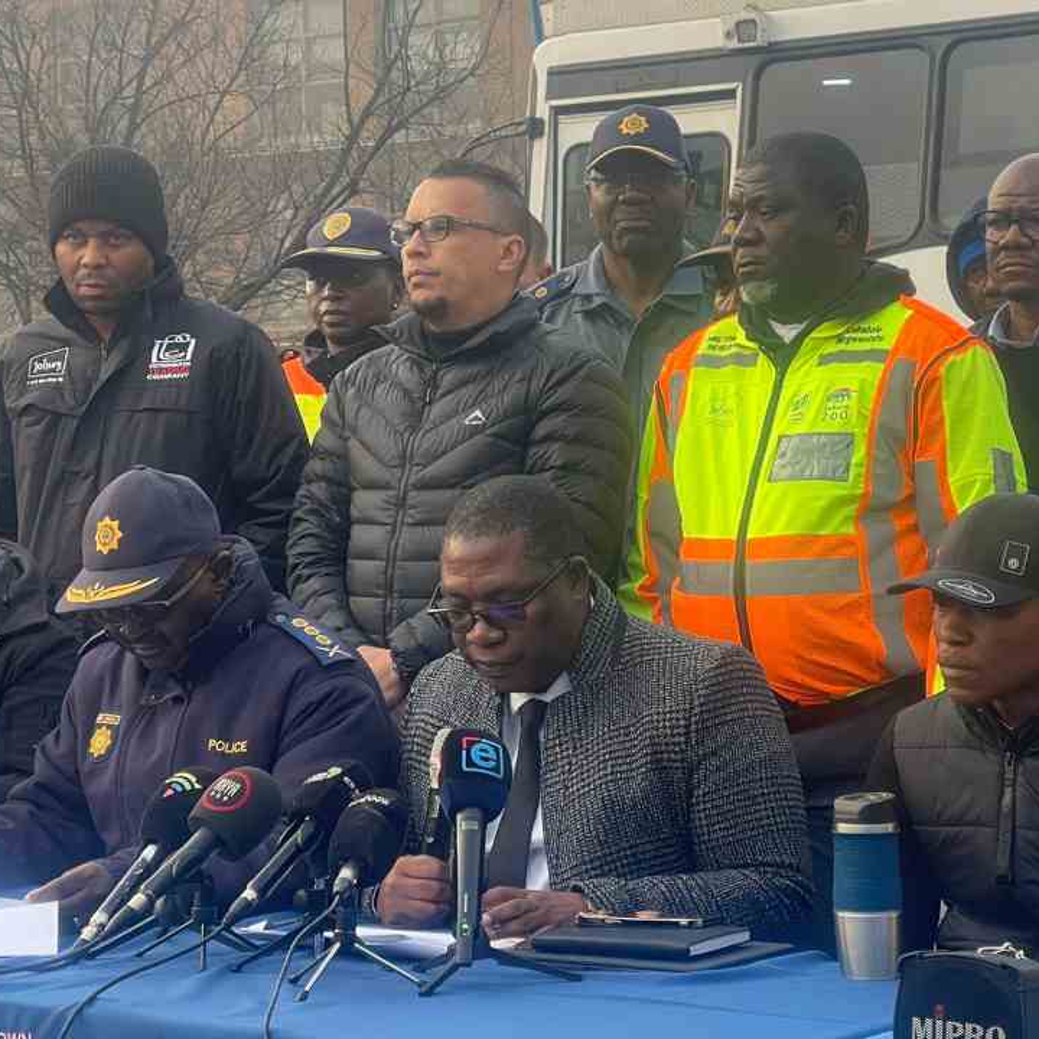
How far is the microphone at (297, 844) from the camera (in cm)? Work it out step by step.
Edges: (340, 766), (229, 926)
True size across the view ~ 32.9 cm
Size in the image = sqrt((340 - 229)**2 + (926 - 766)**2) = 195 px
Focal length ~ 2430 px
Distance = focal length * true size / size in the image = 2430 * 32.9 / 195 = 410.0 cm
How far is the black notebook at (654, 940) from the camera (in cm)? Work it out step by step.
Edges: (533, 936), (743, 945)
True size across the view ~ 34.2 cm
Size in the image = sqrt((743 - 533)**2 + (945 - 936)**2) = 210 px
Distance = focal length * true size / size in the image = 2430 * 34.2 / 210 = 395.7 cm
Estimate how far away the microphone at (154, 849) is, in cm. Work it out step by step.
Edges: (190, 769), (93, 944)
True size across the view ~ 34.2 cm
Size in the image = sqrt((190 - 93)**2 + (944 - 769)**2) = 200 px
Distance = focal length * true size / size in the image = 2430 * 34.2 / 200 = 415.5 cm
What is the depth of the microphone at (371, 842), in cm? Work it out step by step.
Edges: (366, 791), (366, 888)
True size across the view ~ 16.0 cm
Size in the image = 888 - 791 = 97 px
Distance = focal length * true size / size in the image = 2430 * 16.0 / 97 = 400.8 cm
